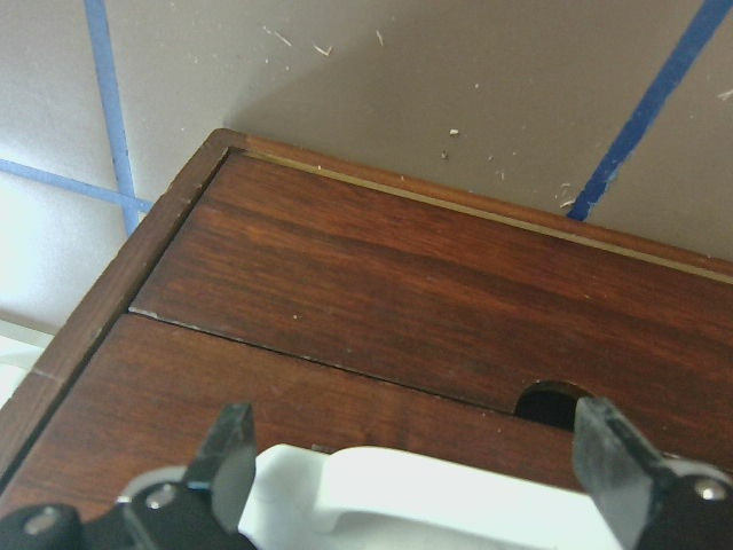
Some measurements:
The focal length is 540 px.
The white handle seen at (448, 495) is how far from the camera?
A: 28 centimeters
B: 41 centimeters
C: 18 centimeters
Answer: C
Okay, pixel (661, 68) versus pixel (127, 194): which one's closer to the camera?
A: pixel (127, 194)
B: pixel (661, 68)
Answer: B
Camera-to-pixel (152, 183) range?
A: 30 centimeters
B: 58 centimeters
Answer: A
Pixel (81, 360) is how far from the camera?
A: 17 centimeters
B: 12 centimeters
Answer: A
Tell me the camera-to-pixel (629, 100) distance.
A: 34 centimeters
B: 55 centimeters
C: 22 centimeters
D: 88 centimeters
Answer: C
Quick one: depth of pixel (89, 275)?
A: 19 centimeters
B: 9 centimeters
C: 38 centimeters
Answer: C
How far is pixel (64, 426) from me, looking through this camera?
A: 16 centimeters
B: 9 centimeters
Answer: A
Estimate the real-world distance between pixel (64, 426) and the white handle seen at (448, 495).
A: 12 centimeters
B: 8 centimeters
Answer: A
